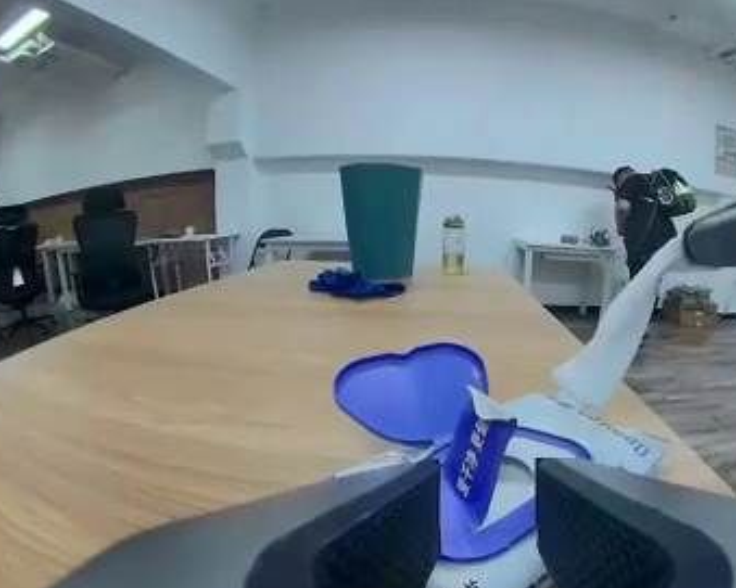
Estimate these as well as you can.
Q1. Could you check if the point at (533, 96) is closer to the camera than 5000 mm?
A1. yes

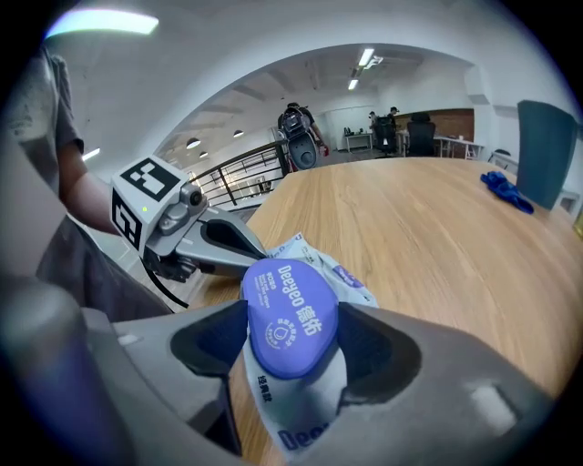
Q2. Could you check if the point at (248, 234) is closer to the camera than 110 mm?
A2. no

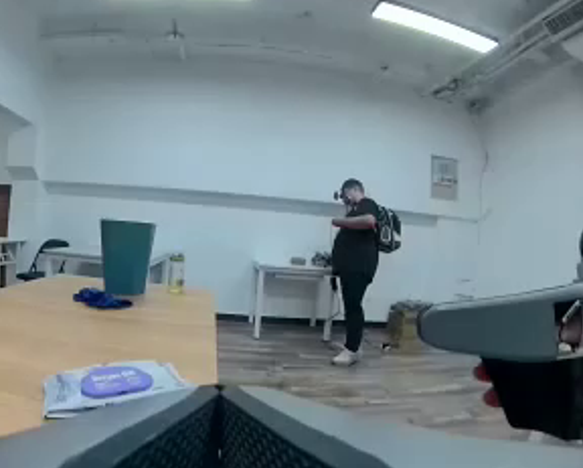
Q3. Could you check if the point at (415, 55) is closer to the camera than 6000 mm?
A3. yes

